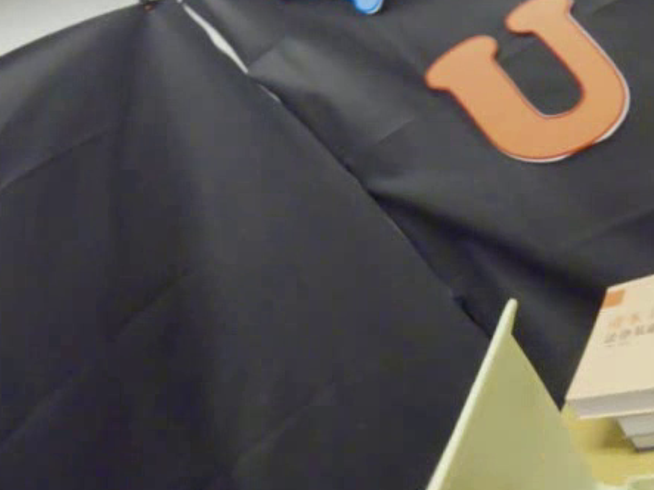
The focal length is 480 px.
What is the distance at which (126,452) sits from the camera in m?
0.691

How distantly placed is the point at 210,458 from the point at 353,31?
982 mm

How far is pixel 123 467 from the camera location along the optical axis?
68.0cm

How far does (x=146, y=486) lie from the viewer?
2.236ft

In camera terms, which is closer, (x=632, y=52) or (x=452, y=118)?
(x=632, y=52)

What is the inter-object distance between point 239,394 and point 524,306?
595 mm

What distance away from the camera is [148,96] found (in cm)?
93.9

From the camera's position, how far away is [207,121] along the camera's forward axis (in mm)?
940

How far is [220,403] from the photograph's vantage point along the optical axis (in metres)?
0.773

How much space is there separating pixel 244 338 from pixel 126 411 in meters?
0.258

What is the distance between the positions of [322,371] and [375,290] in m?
0.208

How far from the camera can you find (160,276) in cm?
81.9

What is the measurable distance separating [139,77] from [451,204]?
754 mm

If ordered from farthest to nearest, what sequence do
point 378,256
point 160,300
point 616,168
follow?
point 378,256
point 160,300
point 616,168

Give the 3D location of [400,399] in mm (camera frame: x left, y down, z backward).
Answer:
(-139, 335, -854)

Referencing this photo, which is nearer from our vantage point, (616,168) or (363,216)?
(616,168)

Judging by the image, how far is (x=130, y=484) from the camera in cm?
67.3

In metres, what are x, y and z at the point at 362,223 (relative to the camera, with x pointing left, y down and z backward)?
(-0.069, -0.051, -0.961)

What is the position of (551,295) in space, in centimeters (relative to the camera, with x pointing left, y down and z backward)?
(-44.1, 10.0, -86.5)

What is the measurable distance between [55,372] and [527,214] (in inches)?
35.33

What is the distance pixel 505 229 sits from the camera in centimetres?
85.6

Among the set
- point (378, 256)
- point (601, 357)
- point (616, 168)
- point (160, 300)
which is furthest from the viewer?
point (378, 256)

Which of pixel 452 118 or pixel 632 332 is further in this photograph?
pixel 452 118
